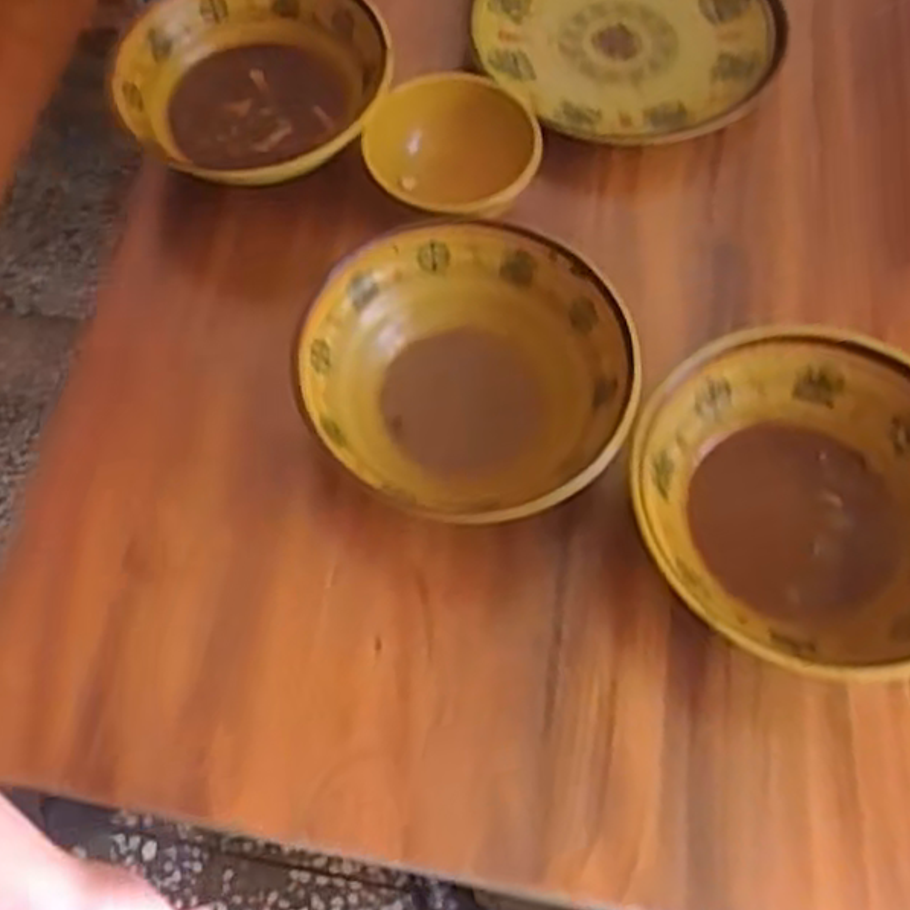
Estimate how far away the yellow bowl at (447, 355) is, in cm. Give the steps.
Endpoints: (294, 372), (641, 372)
Real size: about 20.0 cm
Apparent size = 641 - 294 = 347 px
Focal length: about 1050 px
Depth = focal length * real size / apparent size = 1050 * 20.0 / 347 = 60.5 cm
